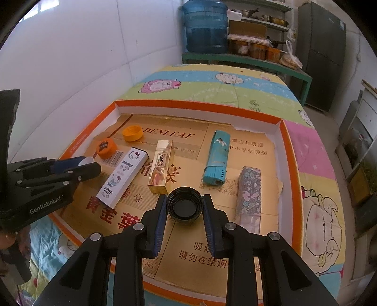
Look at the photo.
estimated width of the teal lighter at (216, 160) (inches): 0.8
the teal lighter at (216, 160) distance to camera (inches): 6.1
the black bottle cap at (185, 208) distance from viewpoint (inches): 4.8
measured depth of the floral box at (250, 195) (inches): 4.7
